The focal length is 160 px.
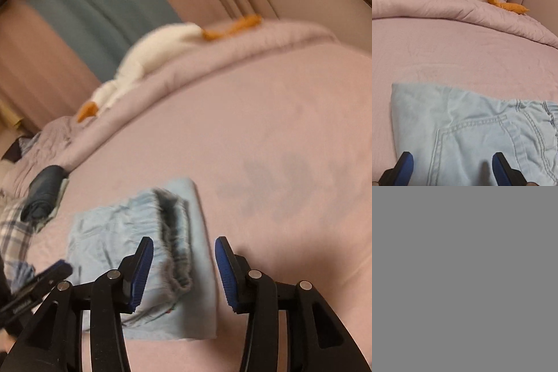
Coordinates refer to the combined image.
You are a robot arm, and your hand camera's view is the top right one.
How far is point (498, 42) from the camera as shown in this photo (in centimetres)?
45.0

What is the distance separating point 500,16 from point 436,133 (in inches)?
21.81

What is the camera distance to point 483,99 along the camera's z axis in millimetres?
183

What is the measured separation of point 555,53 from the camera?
641 millimetres

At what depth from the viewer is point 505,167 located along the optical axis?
92mm

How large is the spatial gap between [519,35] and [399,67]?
1.750 feet

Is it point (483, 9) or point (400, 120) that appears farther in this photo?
point (483, 9)

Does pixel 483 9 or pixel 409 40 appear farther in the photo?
pixel 483 9

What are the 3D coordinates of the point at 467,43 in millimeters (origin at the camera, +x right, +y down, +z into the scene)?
(7, -123, 374)

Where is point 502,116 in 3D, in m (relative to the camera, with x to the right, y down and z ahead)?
(0.043, 0.026, 0.178)

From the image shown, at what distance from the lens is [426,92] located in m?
0.16

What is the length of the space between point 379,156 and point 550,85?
0.39 meters

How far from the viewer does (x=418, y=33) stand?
34.2cm

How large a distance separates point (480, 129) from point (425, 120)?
0.06 meters

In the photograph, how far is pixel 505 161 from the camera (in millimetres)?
101

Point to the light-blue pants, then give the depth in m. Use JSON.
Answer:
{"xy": [474, 153], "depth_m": 0.138}

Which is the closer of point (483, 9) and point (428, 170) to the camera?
point (428, 170)

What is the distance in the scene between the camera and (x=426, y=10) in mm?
422
